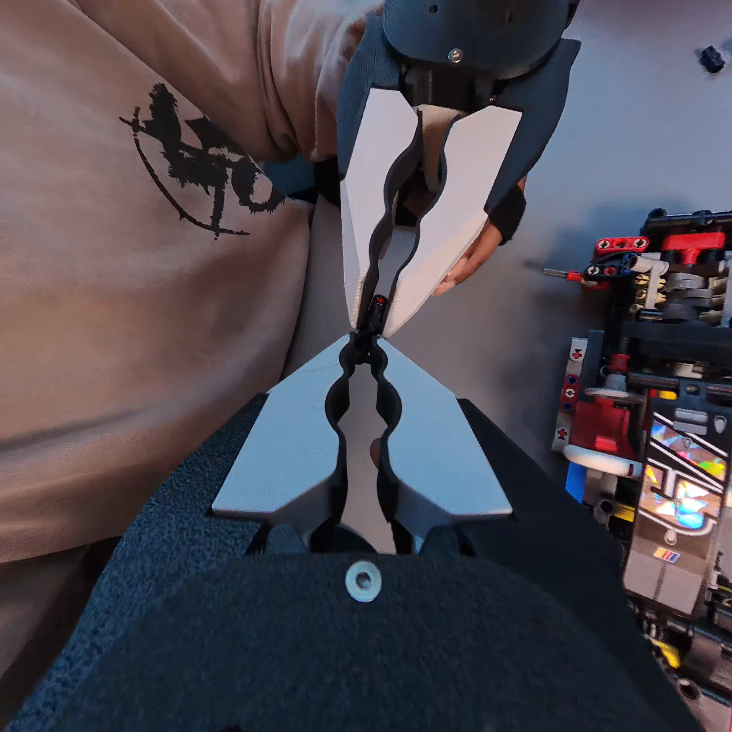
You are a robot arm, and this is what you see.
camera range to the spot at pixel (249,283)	27.9 centimetres
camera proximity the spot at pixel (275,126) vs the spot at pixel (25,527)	the spot at pixel (25,527)
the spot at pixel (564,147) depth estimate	22.4 centimetres
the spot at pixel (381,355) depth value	11.8 centimetres
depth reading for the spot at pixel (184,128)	24.8 centimetres
